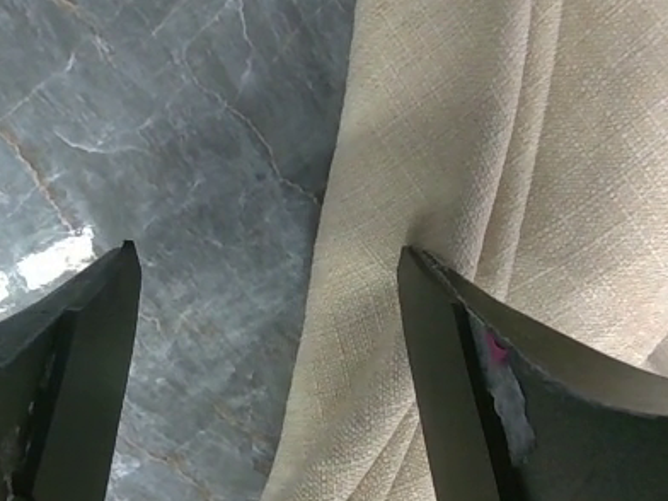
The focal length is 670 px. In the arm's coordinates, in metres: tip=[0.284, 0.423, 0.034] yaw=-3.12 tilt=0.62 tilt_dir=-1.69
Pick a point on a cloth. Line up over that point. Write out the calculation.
Cloth: pixel (583, 106)
Going straight down, the gripper lands at: (261, 235)
Gap right in the image ≈ 0.066 m
Gap up in the image ≈ 0.036 m
Image right, in the arm's axes = (cos(yaw), sin(yaw)) = (cos(-3.12), sin(-3.12)) = (-1.000, -0.022)
Image up, in the arm's axes = (-sin(yaw), cos(yaw)) = (0.022, -1.000)
Move = gap right · image right + gap up · image up = 0.066 · (-1.000, -0.022) + 0.036 · (0.022, -1.000) = (-0.065, -0.037) m
Target = tip + move = (0.284, 0.423) + (-0.065, -0.037) = (0.219, 0.386) m
Length of the move = √((-0.065)² + (-0.037)²) = 0.075 m
Lined up before the move (within 0.02 m)? 0.075 ≥ 0.02, so no
